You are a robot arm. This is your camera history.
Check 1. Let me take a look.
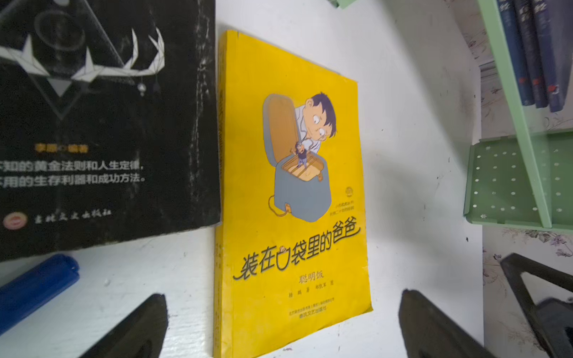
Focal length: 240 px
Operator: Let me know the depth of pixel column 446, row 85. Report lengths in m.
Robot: 0.484 m.
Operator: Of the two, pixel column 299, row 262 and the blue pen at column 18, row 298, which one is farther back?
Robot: Pixel column 299, row 262.
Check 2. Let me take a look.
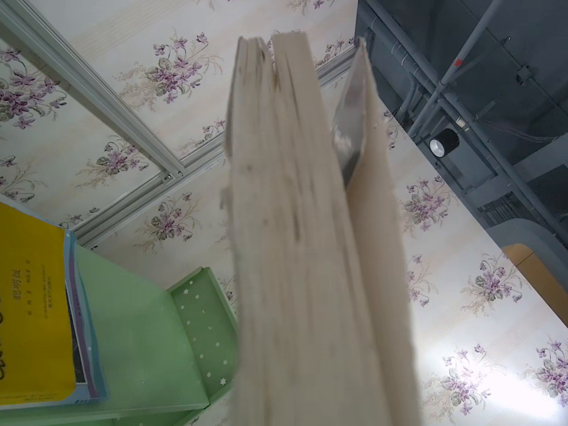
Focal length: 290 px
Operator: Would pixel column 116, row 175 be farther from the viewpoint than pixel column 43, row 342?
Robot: Yes.
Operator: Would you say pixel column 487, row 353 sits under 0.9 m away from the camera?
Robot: Yes.
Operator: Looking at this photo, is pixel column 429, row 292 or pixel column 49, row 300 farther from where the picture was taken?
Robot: Pixel column 429, row 292.
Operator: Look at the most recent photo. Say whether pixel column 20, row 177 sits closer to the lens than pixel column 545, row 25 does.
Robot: Yes.
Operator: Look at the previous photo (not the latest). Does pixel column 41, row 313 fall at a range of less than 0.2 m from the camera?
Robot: Yes.
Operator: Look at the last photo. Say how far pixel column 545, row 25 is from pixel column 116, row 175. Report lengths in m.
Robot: 2.906 m.
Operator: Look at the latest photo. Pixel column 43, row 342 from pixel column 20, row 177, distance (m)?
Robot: 0.455 m.
